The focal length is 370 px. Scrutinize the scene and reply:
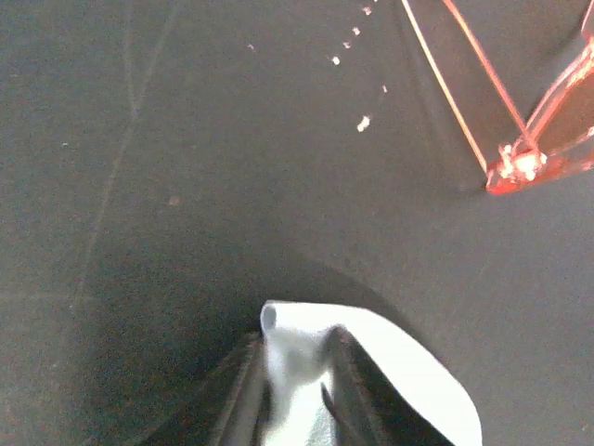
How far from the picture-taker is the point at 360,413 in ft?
0.19

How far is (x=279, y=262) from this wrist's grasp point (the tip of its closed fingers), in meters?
0.03

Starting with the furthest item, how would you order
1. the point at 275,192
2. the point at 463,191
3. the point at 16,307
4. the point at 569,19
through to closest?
the point at 569,19 → the point at 463,191 → the point at 275,192 → the point at 16,307

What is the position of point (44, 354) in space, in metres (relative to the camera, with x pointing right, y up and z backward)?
(-0.057, -0.029, -0.081)

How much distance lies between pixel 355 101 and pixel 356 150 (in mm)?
15

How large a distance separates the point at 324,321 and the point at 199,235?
0.129 ft

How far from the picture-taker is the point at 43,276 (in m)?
0.08

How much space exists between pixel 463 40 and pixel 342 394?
0.417ft

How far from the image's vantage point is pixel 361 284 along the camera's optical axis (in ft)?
0.37

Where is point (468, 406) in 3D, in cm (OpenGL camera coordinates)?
(5.5, -5.8, -11.6)

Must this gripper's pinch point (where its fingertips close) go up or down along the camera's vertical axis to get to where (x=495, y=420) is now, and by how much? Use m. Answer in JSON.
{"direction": "down", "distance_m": 0.039}

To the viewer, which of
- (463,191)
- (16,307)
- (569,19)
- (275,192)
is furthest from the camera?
(569,19)

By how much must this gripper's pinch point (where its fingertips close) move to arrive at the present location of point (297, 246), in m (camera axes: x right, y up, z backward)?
(-0.001, 0.027, -0.009)

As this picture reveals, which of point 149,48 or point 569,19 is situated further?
point 569,19

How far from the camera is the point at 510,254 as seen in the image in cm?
13.8

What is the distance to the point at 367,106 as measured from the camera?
0.12 m

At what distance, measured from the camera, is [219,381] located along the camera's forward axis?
65 millimetres

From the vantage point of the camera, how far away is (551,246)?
0.482 feet

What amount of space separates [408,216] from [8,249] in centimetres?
10.9

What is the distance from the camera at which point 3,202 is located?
7.9 centimetres

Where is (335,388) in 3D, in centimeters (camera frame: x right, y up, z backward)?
(0.9, -3.8, -8.5)

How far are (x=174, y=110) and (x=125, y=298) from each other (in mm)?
49

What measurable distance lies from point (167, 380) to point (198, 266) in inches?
1.15

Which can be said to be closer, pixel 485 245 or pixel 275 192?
pixel 275 192

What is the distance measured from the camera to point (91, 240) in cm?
8.5

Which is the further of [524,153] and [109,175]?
[524,153]

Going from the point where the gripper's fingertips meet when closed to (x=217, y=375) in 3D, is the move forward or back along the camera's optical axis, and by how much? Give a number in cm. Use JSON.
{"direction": "back", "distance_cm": 2.8}
